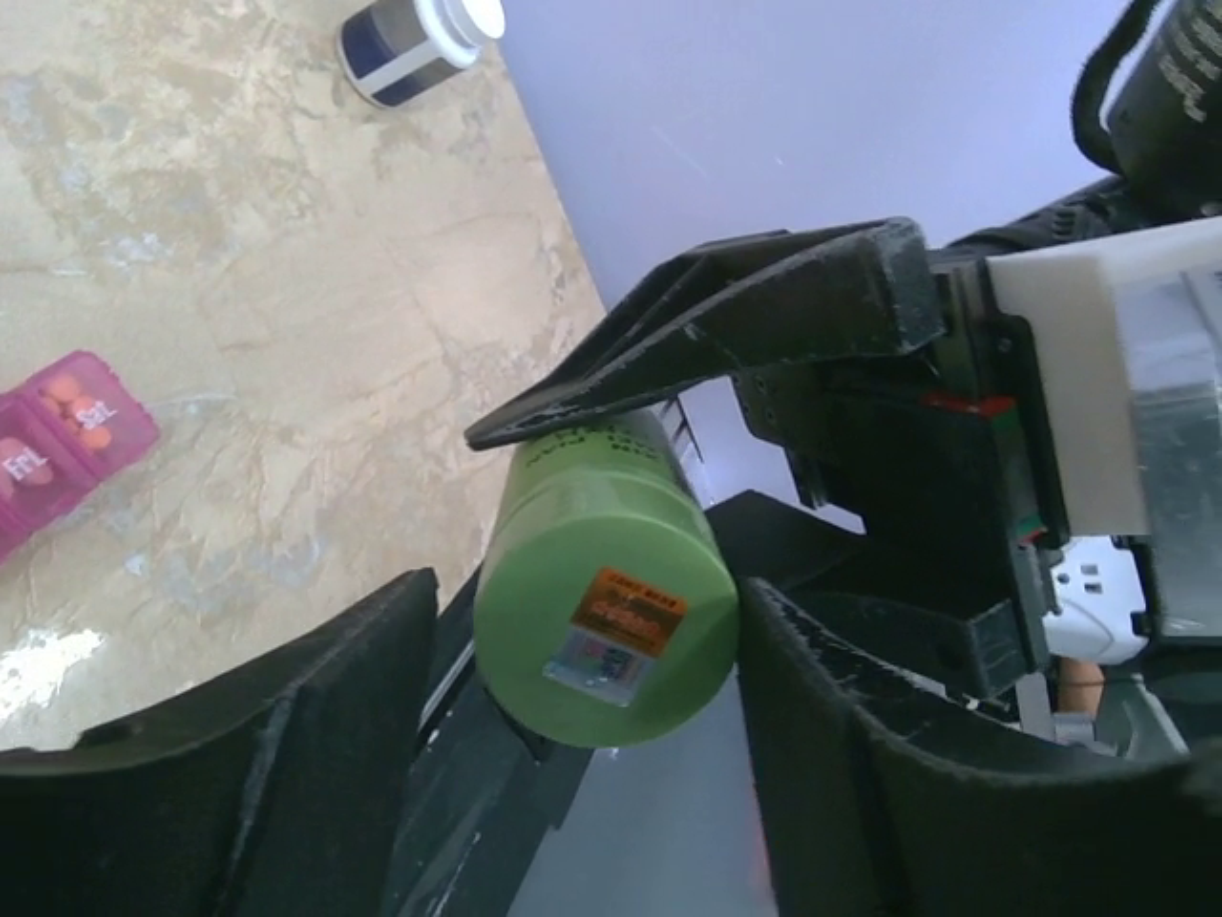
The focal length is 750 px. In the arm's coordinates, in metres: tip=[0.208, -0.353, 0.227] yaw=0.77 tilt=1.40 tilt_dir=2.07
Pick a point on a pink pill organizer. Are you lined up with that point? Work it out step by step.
Pink pill organizer: pixel (73, 428)
Going straight down, the gripper lands at: (582, 587)
Offset right in the image: about -0.024 m
Offset up in the image: about 0.074 m
Image right, in the arm's axes = (cos(yaw), sin(yaw)) = (cos(0.77), sin(0.77)) = (0.718, 0.696)
Image up, in the arm's axes = (-sin(yaw), cos(yaw)) = (-0.696, 0.718)
Move = offset right * image right + offset up * image up = -0.024 * (0.718, 0.696) + 0.074 * (-0.696, 0.718) = (-0.069, 0.036) m
New position = tip + move = (0.208, -0.353) + (-0.069, 0.036) = (0.139, -0.317) m
Length of the move = sqrt((-0.069)^2 + 0.036^2) = 0.078 m
Lined up (within 0.02 m)? 0.078 >= 0.02, so no
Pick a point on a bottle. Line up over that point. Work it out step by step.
Bottle: pixel (604, 597)
Going straight down, the gripper lands at: (582, 587)
Offset right in the image: about -0.009 m (as if seen from straight overhead; perspective puts the point's pixel right of the landing spot)
Offset up in the image: about -0.005 m
Image right, in the arm's axes = (cos(yaw), sin(yaw)) = (cos(0.77), sin(0.77)) = (0.718, 0.696)
Image up, in the arm's axes = (-sin(yaw), cos(yaw)) = (-0.696, 0.718)
Move = offset right * image right + offset up * image up = -0.009 * (0.718, 0.696) + (-0.005) * (-0.696, 0.718) = (-0.003, -0.010) m
New position = tip + move = (0.208, -0.353) + (-0.003, -0.010) = (0.205, -0.363) m
Length of the move = sqrt((-0.003)^2 + (-0.010)^2) = 0.010 m
Lined up to begin with (within 0.02 m)? 0.010 < 0.02, so yes
